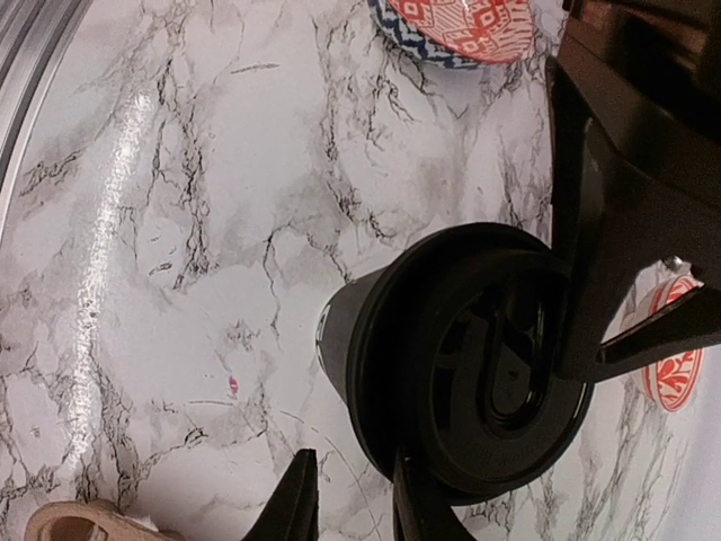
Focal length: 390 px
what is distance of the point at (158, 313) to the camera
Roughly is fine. 7 in
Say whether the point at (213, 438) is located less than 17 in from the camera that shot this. yes
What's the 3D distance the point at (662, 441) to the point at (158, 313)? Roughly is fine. 20 in
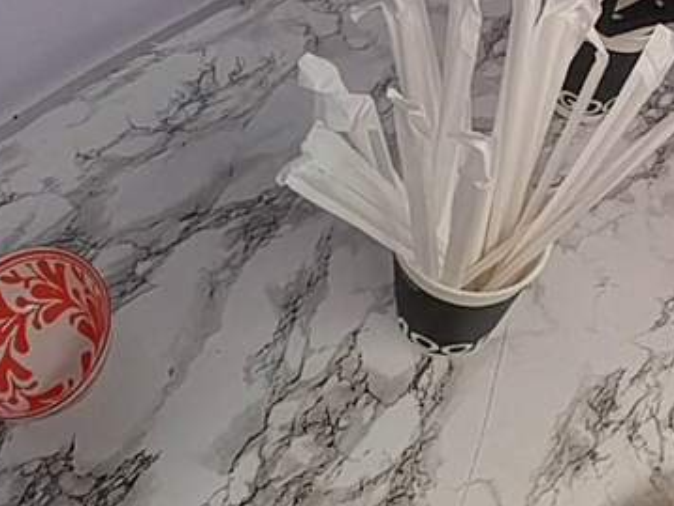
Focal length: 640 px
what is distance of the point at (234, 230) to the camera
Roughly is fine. 18 in
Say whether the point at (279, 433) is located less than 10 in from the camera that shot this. no
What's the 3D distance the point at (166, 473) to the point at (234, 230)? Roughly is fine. 7 in
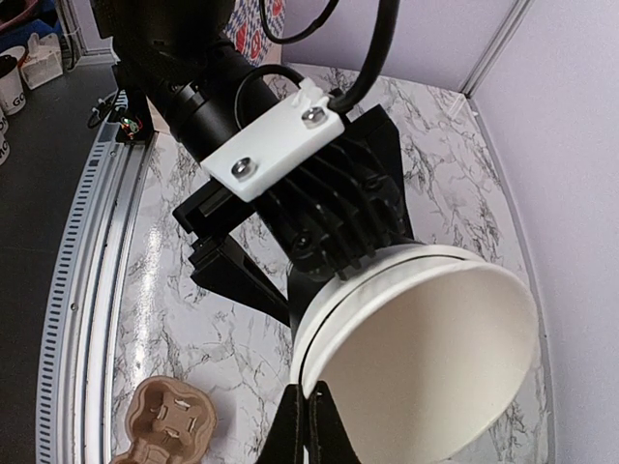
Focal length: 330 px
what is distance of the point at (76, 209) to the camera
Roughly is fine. 18 in
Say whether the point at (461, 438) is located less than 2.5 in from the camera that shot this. no
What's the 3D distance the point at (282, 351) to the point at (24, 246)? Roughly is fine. 18 in
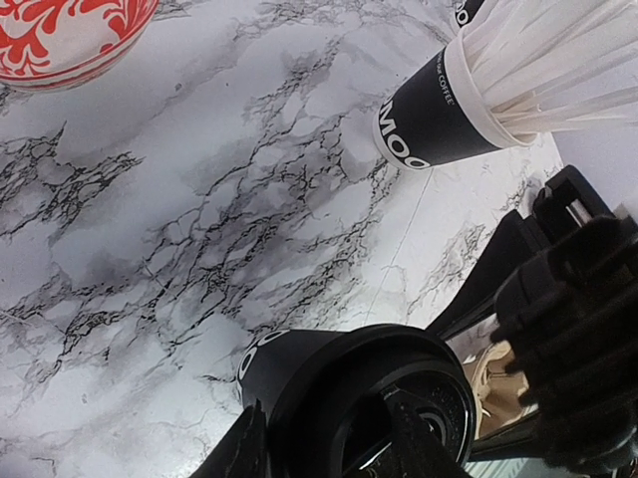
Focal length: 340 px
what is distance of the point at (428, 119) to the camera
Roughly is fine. 8 in
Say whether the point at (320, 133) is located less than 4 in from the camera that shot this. no
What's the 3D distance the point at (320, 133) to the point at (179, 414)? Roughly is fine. 8 in
